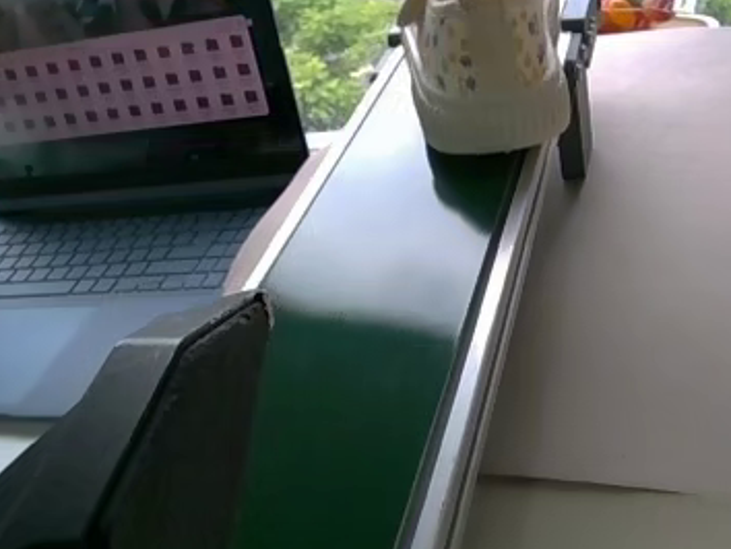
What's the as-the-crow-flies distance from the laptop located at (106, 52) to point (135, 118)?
approx 53 mm
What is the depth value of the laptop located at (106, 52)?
The laptop located at (106, 52) sits about 649 mm away.
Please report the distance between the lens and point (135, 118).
Maybe 668 mm.
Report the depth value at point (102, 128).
683 mm from the camera.
